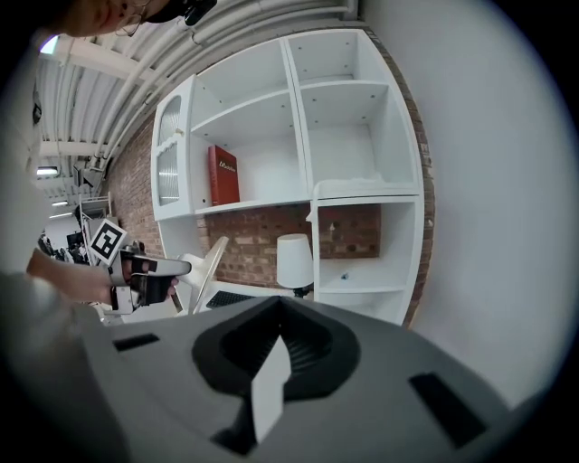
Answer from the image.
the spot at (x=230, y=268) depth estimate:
82.9 cm
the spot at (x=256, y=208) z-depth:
70.3 cm
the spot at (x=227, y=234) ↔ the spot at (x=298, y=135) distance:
66.6 cm
